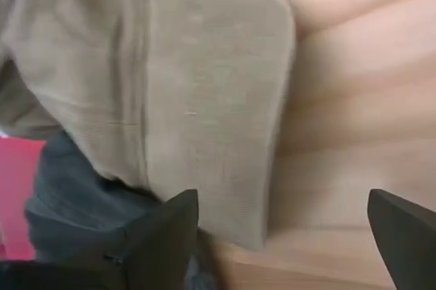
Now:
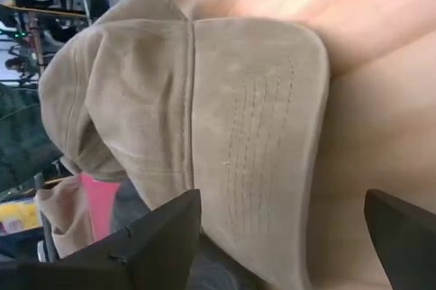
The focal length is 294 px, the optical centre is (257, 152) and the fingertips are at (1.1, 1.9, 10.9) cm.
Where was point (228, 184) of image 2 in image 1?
[191, 135]
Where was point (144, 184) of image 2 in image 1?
[86, 135]
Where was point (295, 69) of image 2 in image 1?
[261, 26]
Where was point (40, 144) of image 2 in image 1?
out of view
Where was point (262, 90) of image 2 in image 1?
[229, 43]
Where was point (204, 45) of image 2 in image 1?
out of view
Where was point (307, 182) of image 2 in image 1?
[274, 135]
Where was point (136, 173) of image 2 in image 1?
[76, 123]
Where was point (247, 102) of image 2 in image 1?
[213, 53]
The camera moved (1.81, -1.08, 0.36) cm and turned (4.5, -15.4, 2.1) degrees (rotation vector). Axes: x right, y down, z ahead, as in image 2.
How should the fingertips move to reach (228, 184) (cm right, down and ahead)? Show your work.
Same point in image 1: (191, 135)
Lens distortion: small
Without the rotation = (191, 135) rotated by (-4.5, 15.4, -2.1) degrees = (271, 159)
Disparity in x = 271 - 228 = 43 px
Pixels from centre = 271 - 257 = 14 px
Depth = (focal length * move right - pixels from centre * move ahead) / disparity = (294 * 1.81 - 14 * 0.36) / 43 = (532.14 - 5.04) / 43 = 527.1 / 43 = 12.3 cm
Right of the camera = (x - centre x) * depth / focal length = (228 - 257) * 12.3 / 294 = -1.2 cm
Down from the camera = (y - centre y) * depth / focal length = (184 - 152) * 12.3 / 294 = 1.3 cm
From the fingertips = (right, down, depth) - fingertips = (-1.2, 1.3, 12.3) - (1.1, 1.9, 10.9) = (-2.3, -0.6, 1.4) cm
Between the fingers? maybe
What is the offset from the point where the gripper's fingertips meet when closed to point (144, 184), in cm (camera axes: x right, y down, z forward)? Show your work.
Same point in image 1: (86, 135)
Lens distortion: small
Without the rotation = (86, 135) rotated by (-4.5, 15.4, -2.1) degrees = (179, 163)
Disparity in x = 179 - 144 = 35 px
Pixels from centre = 179 - 257 = -78 px
Depth = (focal length * move right - pixels from centre * move ahead) / disparity = (294 * 1.81 - (-78) * 0.36) / 35 = (532.14 - (-28.08)) / 35 = 560.22 / 35 = 16.0 cm
Right of the camera = (x - centre x) * depth / focal length = (144 - 257) * 16.0 / 294 = -6.1 cm
Down from the camera = (y - centre y) * depth / focal length = (184 - 152) * 16.0 / 294 = 1.7 cm
From the fingertips = (right, down, depth) - fingertips = (-6.1, 1.7, 16.0) - (1.1, 1.9, 10.9) = (-7.2, -0.2, 5.1) cm
Between the fingers? no
